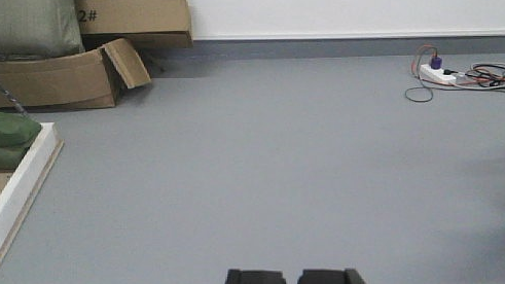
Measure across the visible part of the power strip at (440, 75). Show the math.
True size ≈ 18.9 cm
Opposite edges: (419, 69), (455, 80)
Apparent size = √((455 - 419)² + (80 - 69)²) = 38 px
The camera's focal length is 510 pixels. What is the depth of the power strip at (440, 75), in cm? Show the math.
Distance = focal length × true size / apparent size = 510 × 18.9 / 38 = 253.7 cm
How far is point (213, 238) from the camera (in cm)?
152.7
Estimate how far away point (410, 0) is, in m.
2.679
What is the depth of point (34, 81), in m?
2.089
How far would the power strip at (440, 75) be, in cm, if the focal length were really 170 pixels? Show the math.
Distance = focal length × true size / apparent size = 170 × 18.9 / 38 = 84.6 cm
